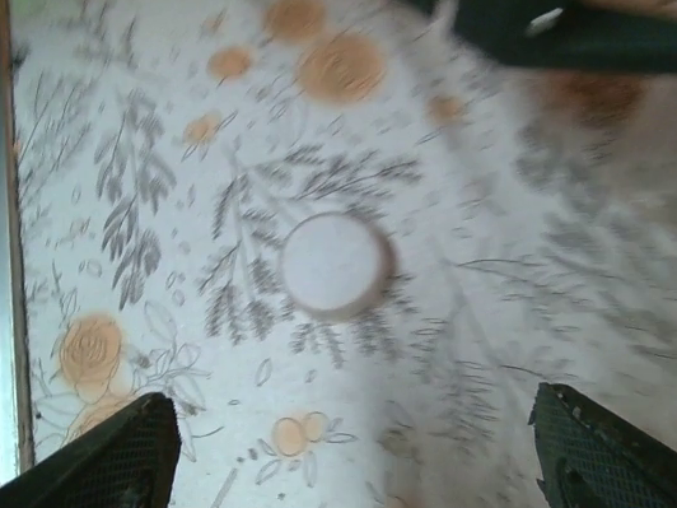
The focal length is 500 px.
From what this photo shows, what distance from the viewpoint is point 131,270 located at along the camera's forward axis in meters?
0.205

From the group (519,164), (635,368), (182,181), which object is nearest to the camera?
(635,368)

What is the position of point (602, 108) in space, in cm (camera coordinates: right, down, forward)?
(10.5, -5.8, 19.4)

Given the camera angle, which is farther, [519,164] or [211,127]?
[211,127]

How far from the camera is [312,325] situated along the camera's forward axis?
0.184 meters

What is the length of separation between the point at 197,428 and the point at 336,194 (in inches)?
4.02

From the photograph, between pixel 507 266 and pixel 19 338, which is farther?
pixel 19 338

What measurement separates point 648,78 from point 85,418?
0.847 feet

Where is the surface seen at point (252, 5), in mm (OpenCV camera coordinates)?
(-43, -125, 246)

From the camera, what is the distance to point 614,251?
0.570 feet

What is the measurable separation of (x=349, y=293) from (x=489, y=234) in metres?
0.056

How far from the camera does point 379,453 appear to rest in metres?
0.164

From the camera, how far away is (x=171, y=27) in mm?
251

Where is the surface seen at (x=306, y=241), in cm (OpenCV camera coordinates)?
(-1.2, -0.5, 18.8)

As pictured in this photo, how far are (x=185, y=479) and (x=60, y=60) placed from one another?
0.715 ft

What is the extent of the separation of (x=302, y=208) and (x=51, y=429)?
127 mm

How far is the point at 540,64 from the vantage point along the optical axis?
118mm

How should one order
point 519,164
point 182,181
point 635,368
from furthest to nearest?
point 182,181, point 519,164, point 635,368

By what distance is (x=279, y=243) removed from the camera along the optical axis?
0.647 feet

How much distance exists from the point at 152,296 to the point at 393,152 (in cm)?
11.4

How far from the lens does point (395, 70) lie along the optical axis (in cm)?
21.7

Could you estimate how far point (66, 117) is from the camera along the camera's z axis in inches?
9.51

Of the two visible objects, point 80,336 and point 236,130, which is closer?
point 80,336
